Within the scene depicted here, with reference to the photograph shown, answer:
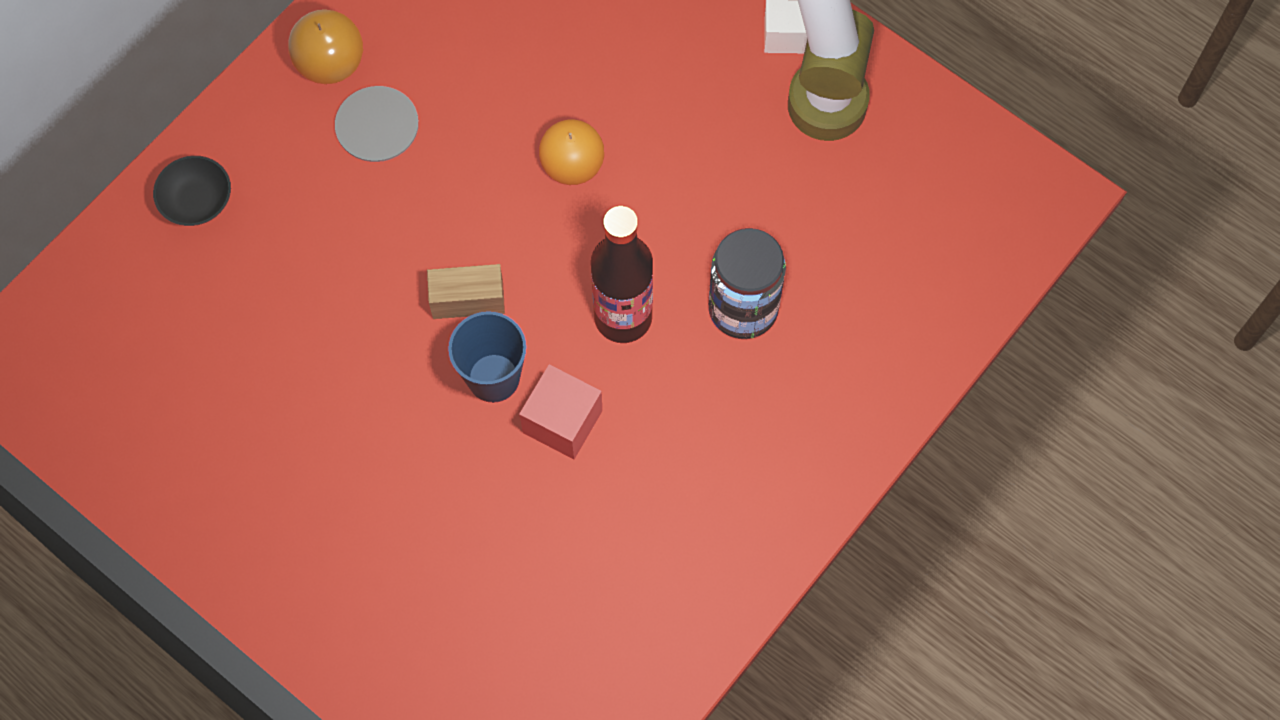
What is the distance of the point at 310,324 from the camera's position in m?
1.99

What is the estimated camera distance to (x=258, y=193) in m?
2.04

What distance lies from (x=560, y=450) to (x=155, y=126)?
995 mm

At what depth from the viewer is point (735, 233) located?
1880mm

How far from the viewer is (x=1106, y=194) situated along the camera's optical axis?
2.04m

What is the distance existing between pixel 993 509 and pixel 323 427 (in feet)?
3.40

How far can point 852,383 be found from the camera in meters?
1.96

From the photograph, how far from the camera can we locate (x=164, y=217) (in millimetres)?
2002

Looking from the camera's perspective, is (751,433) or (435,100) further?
(435,100)

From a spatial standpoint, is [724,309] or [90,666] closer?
[724,309]

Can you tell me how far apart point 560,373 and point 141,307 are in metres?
0.45

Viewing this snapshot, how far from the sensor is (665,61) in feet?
6.86

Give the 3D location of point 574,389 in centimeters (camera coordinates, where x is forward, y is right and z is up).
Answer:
(189.7, -6.4, -2.9)

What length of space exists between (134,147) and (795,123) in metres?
1.02

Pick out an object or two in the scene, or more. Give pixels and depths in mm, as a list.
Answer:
- jar (746, 283): 1862 mm
- bowl (192, 190): 2034 mm

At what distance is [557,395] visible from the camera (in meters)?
1.90

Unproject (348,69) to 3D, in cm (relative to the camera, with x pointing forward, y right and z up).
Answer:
(204.3, -30.7, 30.6)

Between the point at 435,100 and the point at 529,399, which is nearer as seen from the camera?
the point at 529,399
